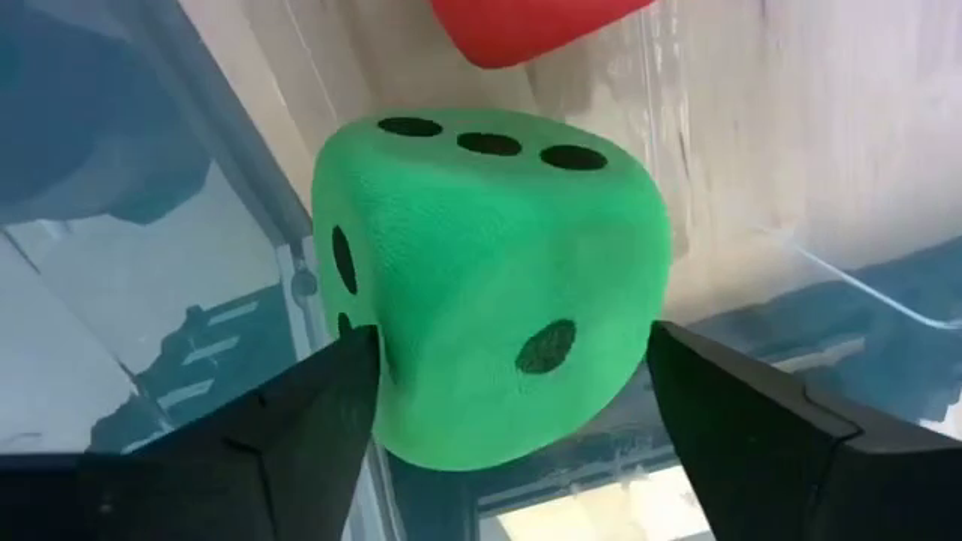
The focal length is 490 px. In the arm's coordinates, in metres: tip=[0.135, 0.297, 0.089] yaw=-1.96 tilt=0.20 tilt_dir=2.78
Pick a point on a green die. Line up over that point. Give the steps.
Green die: at (489, 286)
Where the gripper would land: (525, 351)
Error right in the image ~ -0.009 m
Error up in the image ~ 0.018 m
Image right, in the arm's axes = (cos(yaw), sin(yaw)) = (cos(-1.96), sin(-1.96)) = (-0.379, -0.925)
Image up, in the arm's axes = (-sin(yaw), cos(yaw)) = (0.925, -0.379)
Move = error right * image right + error up * image up = -0.009 * (-0.379, -0.925) + 0.018 * (0.925, -0.379) = (0.020, 0.002) m
Goal = tip + move = (0.135, 0.297) + (0.020, 0.002) = (0.155, 0.299) m
Length of the move = sqrt(0.020**2 + 0.002**2) = 0.02010 m
Already lined up (within 0.02 m)? 0.02010 >= 0.02, so no
